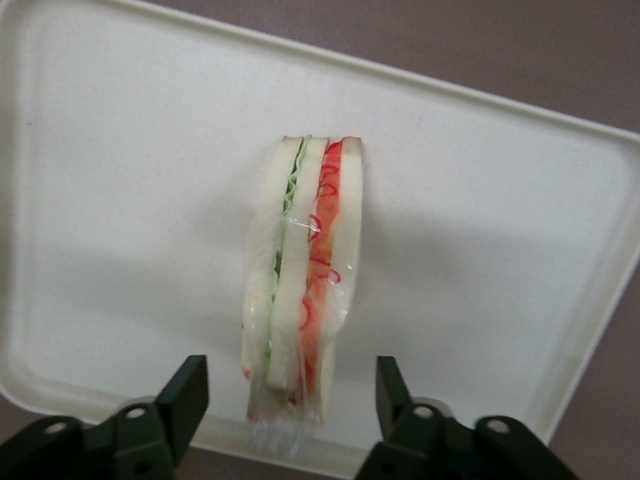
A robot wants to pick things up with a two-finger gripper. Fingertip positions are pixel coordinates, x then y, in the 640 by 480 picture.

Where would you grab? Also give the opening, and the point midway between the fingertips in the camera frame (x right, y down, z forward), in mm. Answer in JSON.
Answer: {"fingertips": [[210, 309], [382, 319]], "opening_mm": 78, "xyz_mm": [-12, 31, 176]}

